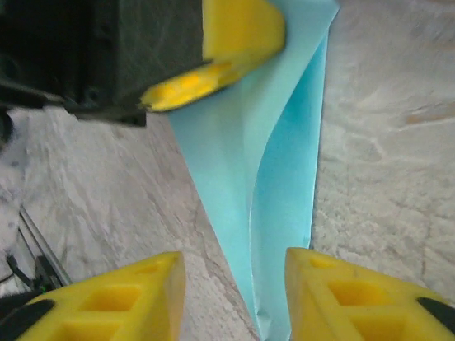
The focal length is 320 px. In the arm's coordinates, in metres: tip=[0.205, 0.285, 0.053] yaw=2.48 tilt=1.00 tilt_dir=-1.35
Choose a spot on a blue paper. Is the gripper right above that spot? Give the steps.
Blue paper: at (248, 139)
Where the gripper would land: (317, 246)
Gap right in the image ≈ -0.031 m
Gap up in the image ≈ 0.043 m
Image right, in the arm's axes = (cos(yaw), sin(yaw)) = (cos(2.48), sin(2.48)) = (-0.789, 0.614)
Image up, in the arm's axes = (-sin(yaw), cos(yaw)) = (-0.614, -0.789)
Move = gap right × image right + gap up × image up = -0.031 × (-0.789, 0.614) + 0.043 × (-0.614, -0.789) = (-0.002, -0.053) m
Target = tip + move = (0.205, 0.285) + (-0.002, -0.053) = (0.203, 0.232) m
Distance to move = √((-0.002)² + (-0.053)²) = 0.053 m
Lined up (within 0.02 m)? 0.053 ≥ 0.02, so no
